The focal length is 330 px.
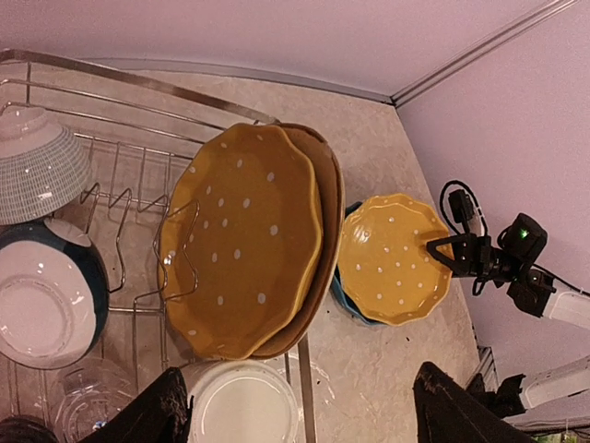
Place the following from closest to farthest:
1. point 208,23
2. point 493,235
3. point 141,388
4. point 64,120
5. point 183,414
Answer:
point 183,414 → point 141,388 → point 64,120 → point 208,23 → point 493,235

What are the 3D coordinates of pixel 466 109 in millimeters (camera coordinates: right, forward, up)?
(426, 707, 282)

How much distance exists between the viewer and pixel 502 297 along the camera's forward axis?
704mm

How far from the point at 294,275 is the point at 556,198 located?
27.77 inches

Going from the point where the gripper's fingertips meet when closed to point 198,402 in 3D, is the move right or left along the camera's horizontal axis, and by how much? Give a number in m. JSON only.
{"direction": "left", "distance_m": 0.069}

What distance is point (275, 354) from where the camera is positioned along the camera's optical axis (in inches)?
8.38

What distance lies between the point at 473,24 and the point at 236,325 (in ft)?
2.35

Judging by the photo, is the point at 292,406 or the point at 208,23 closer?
the point at 292,406

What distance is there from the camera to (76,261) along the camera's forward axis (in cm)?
17.7

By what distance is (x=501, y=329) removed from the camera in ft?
2.34

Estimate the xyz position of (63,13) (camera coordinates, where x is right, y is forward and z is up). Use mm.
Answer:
(-267, 251, 239)

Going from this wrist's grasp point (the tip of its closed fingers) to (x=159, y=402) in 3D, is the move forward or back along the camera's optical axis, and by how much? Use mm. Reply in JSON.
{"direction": "back", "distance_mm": 21}

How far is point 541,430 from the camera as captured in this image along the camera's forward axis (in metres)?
0.60

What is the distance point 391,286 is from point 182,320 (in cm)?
30.9

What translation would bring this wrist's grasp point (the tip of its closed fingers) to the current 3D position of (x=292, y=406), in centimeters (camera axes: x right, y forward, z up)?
(-0.4, 14.5, -10.1)

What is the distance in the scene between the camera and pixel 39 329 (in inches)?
6.00

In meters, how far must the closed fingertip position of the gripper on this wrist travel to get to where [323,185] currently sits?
0.14

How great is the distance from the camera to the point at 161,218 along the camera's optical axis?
337mm

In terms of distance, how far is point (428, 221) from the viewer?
1.584 feet

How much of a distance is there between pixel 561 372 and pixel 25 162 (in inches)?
34.36

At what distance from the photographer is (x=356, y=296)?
44.6 cm

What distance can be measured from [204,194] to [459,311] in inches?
25.67

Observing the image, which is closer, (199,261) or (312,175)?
(312,175)

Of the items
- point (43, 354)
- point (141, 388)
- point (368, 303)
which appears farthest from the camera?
point (368, 303)

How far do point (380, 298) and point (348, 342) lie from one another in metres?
0.08

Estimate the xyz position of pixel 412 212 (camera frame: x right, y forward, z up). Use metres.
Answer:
(0.181, 0.484, 0.015)

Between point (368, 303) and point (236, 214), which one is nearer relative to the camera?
point (236, 214)
